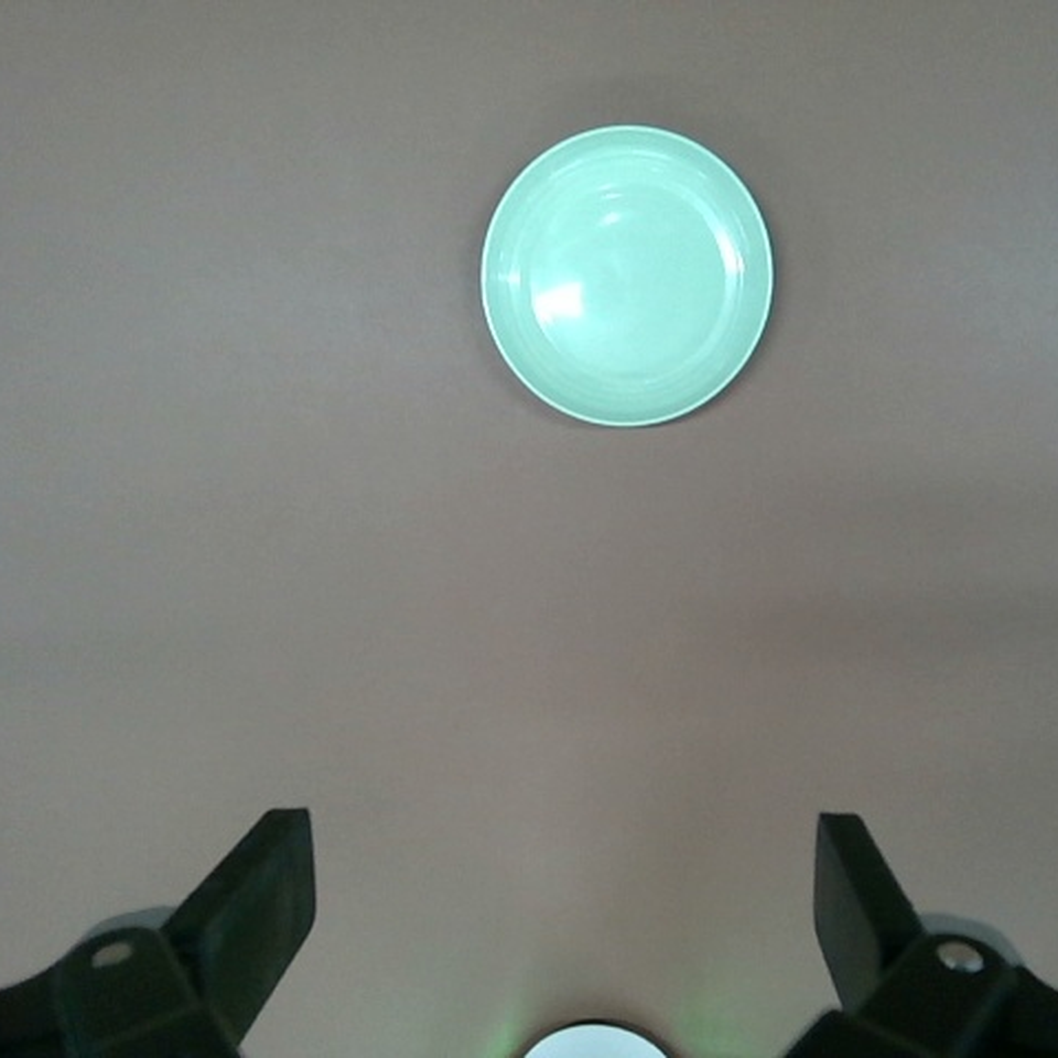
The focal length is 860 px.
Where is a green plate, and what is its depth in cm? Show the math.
Location: (629, 274)
Edges: (628, 126), (628, 426)
Size in the image = 426 - 126 = 300 px
Actual size ≈ 20.1 cm
Distance from the camera = focal length * actual size / size in the image = 860 * 20.1 / 300 = 57.6 cm
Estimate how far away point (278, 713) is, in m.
0.68
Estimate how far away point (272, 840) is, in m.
0.14
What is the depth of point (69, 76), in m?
0.60
